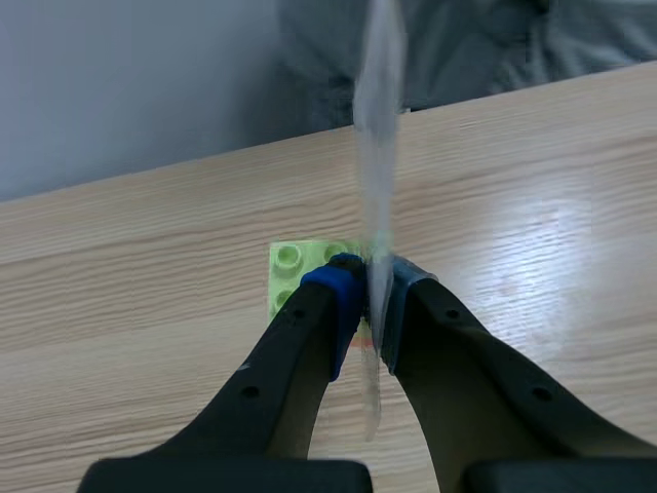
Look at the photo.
### Between the surface at (382,404) and the surface at (460,318), how far is it?
about 151 millimeters

### Between the surface at (214,165) and the surface at (192,408), how far is it?
about 201 millimeters

### Between the surface at (602,396) and the surface at (137,213), how far is it?
about 346 millimeters

